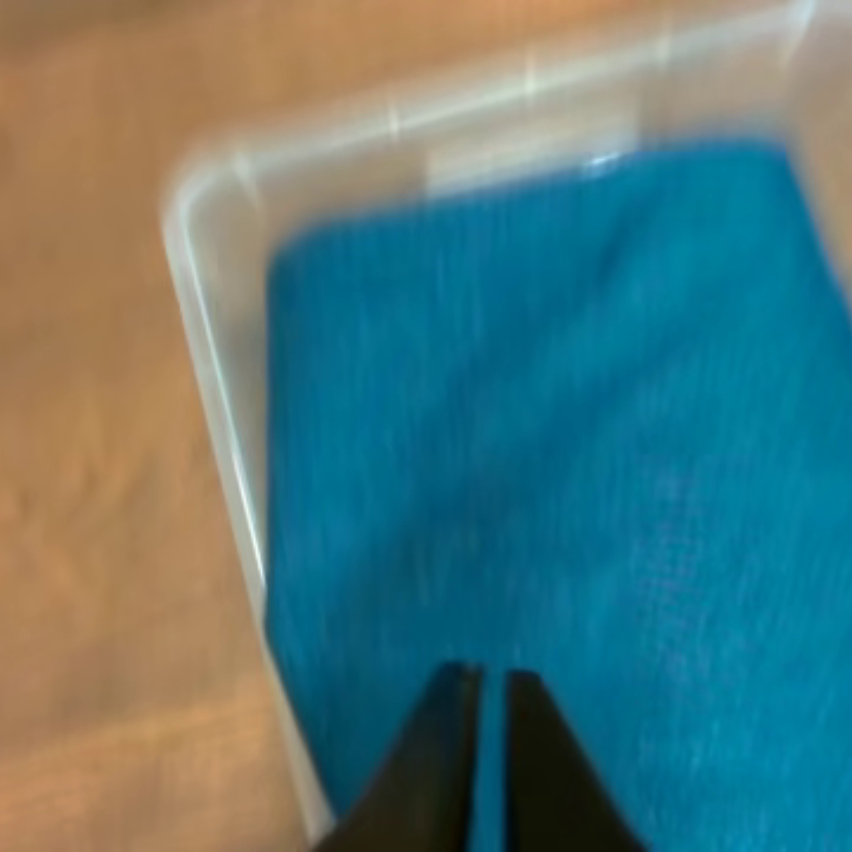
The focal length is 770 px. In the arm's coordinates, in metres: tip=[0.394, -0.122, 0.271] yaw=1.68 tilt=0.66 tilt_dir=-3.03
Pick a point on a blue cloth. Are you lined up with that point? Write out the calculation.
Blue cloth: at (602, 486)
Spot straight below the gripper: (481, 629)
Gap right in the picture ≈ 0.040 m
Gap up in the picture ≈ 0.047 m
Picture right, in the arm's axes = (cos(yaw), sin(yaw)) = (cos(1.68), sin(1.68)) = (-0.109, 0.994)
Picture up, in the arm's axes = (-sin(yaw), cos(yaw)) = (-0.994, -0.109)
Move = gap right * picture right + gap up * picture up = 0.040 * (-0.109, 0.994) + 0.047 * (-0.994, -0.109) = (-0.051, 0.035) m
Goal = tip + move = (0.394, -0.122) + (-0.051, 0.035) = (0.343, -0.087) m
Length of the move = sqrt((-0.051)^2 + 0.035^2) = 0.062 m
Lined up (within 0.02 m)? 0.062 >= 0.02, so no
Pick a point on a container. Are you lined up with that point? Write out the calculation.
Container: at (810, 72)
Spot straight below the gripper: (481, 629)
Gap right in the picture ≈ 0.179 m
Gap up in the picture ≈ 0.294 m
Picture right, in the arm's axes = (cos(yaw), sin(yaw)) = (cos(1.68), sin(1.68)) = (-0.109, 0.994)
Picture up, in the arm's axes = (-sin(yaw), cos(yaw)) = (-0.994, -0.109)
Move = gap right * picture right + gap up * picture up = 0.179 * (-0.109, 0.994) + 0.294 * (-0.994, -0.109) = (-0.312, 0.146) m
Goal = tip + move = (0.394, -0.122) + (-0.312, 0.146) = (0.082, 0.024) m
Length of the move = sqrt((-0.312)^2 + 0.146^2) = 0.344 m
Lined up (within 0.02 m)? 0.344 >= 0.02, so no
